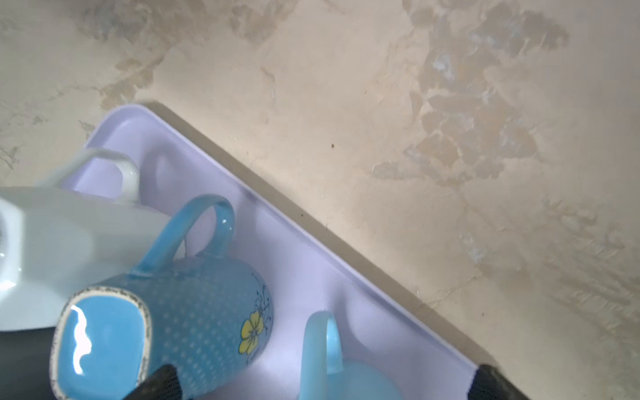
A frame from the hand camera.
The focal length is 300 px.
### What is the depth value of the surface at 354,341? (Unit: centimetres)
approximately 20.9 cm

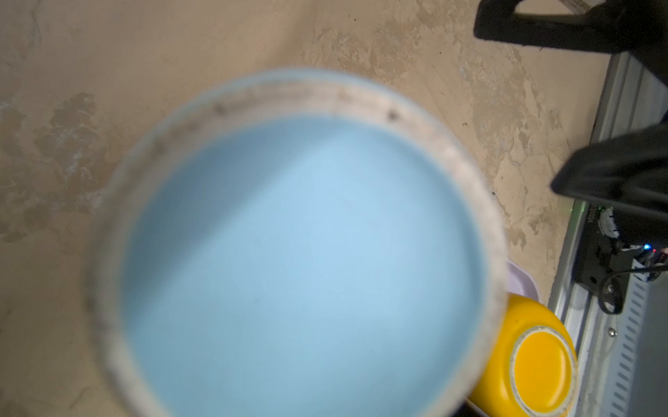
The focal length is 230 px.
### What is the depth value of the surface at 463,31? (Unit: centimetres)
approximately 29.8 cm

